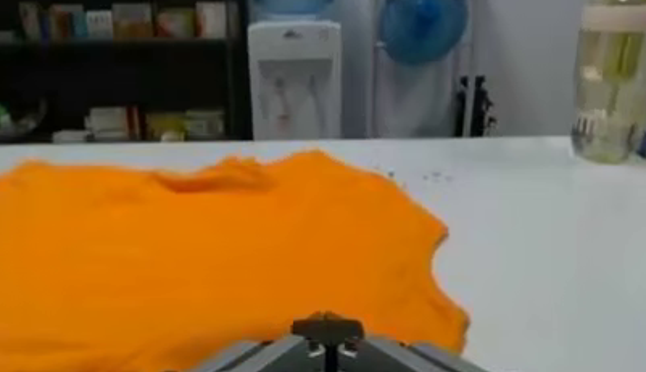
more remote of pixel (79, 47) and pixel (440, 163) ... pixel (79, 47)
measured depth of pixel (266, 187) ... 61.3 cm
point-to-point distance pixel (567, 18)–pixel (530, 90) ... 28.7 cm
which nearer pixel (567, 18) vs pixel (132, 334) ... pixel (132, 334)
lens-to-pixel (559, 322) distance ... 38.1 cm
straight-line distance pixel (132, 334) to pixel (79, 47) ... 197.8 cm
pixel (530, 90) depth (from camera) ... 211.5 cm
